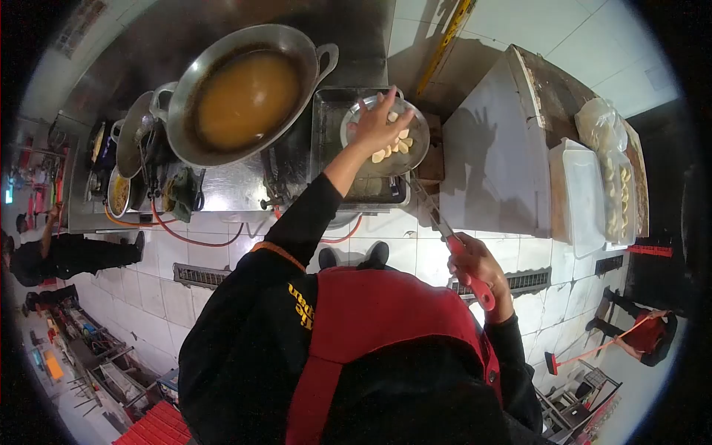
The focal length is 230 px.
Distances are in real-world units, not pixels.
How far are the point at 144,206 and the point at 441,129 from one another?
5.053ft

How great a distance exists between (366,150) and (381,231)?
0.989 metres

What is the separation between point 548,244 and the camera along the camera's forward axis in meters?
1.334

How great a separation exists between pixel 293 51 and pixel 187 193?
59.5 centimetres

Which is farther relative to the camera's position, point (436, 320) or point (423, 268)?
point (423, 268)

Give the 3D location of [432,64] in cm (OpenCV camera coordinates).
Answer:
(33.6, -65.9, 73.1)

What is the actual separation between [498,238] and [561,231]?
3.700 feet

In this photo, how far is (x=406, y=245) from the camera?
1.359m

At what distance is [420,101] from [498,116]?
66.5 cm

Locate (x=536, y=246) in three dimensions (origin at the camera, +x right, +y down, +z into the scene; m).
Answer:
(1.417, 0.172, 1.316)

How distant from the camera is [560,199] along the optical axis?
13.68 inches

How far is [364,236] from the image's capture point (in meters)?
1.330

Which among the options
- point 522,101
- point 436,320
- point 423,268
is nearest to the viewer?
point 436,320

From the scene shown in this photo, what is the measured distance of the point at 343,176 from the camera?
0.355m

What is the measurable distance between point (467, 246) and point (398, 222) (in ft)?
3.111

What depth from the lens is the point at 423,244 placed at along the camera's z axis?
1366 millimetres

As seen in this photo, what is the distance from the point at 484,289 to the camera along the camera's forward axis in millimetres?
324

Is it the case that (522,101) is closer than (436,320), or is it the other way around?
(436,320)

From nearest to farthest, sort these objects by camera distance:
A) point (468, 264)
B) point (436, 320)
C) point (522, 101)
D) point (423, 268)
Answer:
point (436, 320), point (468, 264), point (522, 101), point (423, 268)

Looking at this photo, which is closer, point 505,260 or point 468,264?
point 468,264

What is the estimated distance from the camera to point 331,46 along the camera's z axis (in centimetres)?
39.7

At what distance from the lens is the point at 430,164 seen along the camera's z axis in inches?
43.80

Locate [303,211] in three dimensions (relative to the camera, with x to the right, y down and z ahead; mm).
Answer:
(-76, -20, 357)
